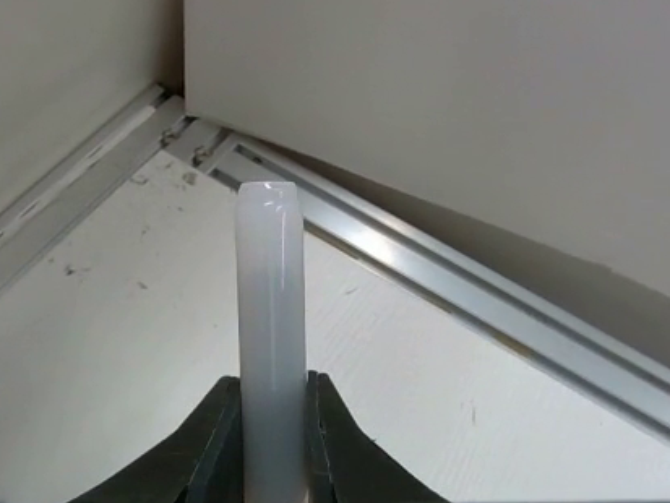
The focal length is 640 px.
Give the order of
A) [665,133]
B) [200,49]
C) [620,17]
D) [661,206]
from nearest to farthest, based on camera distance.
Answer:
1. [620,17]
2. [665,133]
3. [661,206]
4. [200,49]

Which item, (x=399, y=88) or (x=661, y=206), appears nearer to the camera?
(x=661, y=206)

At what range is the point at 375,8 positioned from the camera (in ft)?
1.261

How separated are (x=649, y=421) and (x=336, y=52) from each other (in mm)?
295

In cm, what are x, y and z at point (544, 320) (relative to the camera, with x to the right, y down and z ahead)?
(13.6, 4.6, 42.3)

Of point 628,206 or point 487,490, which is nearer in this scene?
point 487,490

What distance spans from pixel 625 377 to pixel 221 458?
37.2cm

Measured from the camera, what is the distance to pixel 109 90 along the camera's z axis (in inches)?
17.68

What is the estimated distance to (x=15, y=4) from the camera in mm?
333

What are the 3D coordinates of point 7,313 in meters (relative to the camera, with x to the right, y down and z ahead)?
(-0.191, 0.036, 0.360)

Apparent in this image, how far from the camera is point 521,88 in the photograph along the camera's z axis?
1.217 feet

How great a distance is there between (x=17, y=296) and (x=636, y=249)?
37.2cm

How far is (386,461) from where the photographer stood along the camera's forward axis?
0.091m

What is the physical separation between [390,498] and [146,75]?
46.1 cm

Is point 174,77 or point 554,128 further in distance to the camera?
point 174,77

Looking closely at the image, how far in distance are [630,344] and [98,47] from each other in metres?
0.401

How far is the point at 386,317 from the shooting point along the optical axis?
1.301 feet

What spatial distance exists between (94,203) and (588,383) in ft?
1.097

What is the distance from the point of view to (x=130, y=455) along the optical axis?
1.064 ft

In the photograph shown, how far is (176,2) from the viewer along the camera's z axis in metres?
0.459

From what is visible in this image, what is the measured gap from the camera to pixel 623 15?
32.6cm

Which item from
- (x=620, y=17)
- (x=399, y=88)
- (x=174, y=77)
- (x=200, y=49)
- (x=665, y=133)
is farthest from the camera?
(x=174, y=77)

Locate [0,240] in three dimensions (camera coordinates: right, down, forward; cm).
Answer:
(-21.4, -0.7, 40.0)
